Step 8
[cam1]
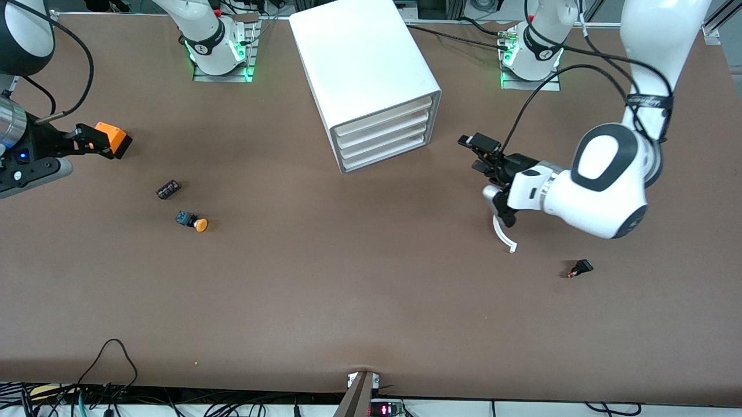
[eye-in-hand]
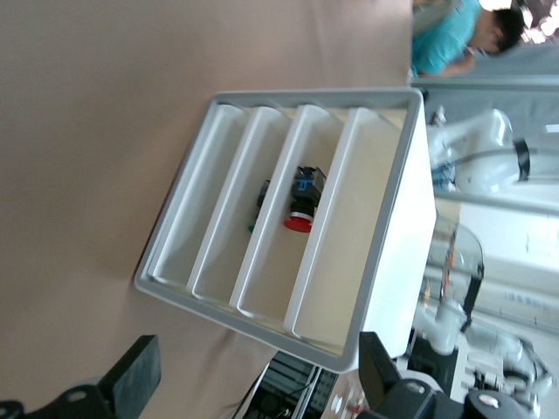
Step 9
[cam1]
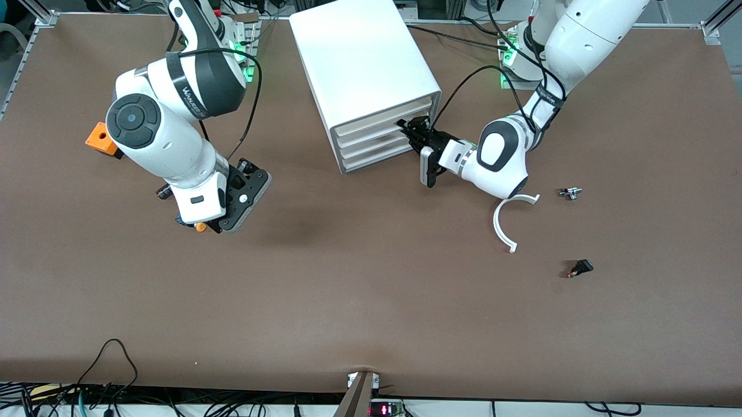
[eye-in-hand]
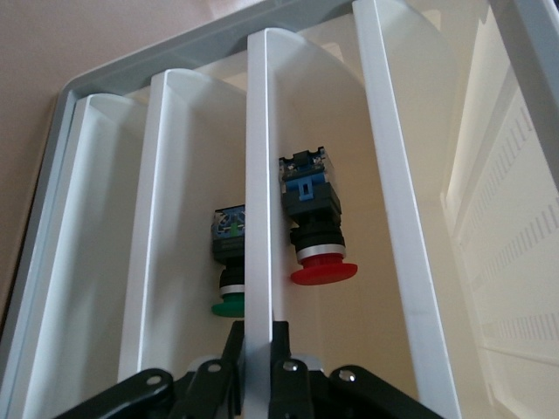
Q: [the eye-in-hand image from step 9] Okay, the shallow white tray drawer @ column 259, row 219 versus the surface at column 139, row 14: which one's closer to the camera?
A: the shallow white tray drawer @ column 259, row 219
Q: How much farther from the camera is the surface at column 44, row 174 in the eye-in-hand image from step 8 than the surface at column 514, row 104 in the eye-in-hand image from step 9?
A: 5.1 in
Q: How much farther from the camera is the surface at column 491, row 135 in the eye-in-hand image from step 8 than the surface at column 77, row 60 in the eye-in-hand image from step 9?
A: 21.5 in
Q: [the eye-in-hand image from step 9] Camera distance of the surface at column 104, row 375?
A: 8.3 in
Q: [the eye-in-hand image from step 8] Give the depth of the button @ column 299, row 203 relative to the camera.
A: 16.4 in
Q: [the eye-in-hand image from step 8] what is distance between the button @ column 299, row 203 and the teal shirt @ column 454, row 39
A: 65.5 in
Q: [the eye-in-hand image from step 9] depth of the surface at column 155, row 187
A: 7.6 in
